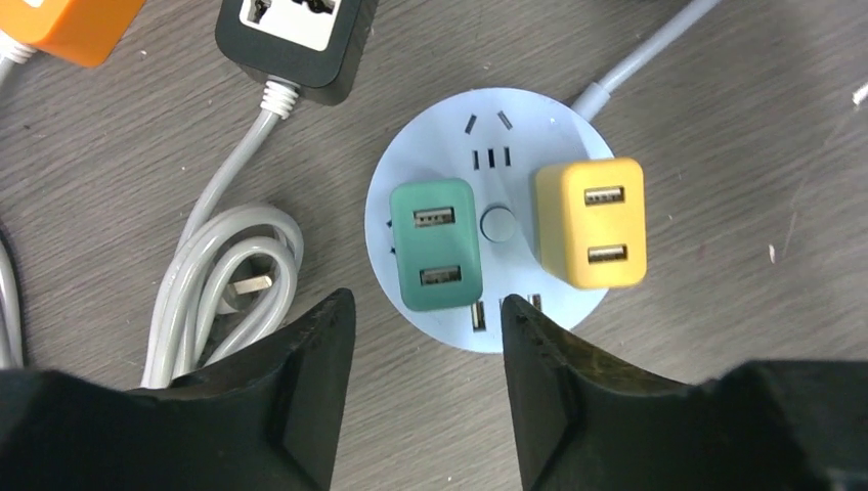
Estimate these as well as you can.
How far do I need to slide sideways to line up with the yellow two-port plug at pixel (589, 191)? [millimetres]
My estimate is 49 millimetres to the right.
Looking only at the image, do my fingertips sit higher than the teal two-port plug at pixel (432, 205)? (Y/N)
N.
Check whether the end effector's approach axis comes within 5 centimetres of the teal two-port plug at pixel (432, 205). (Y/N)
Y
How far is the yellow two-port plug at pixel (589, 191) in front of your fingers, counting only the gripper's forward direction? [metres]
Around 0.016 metres forward.
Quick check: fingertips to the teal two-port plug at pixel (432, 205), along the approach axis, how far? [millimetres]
12 millimetres more.
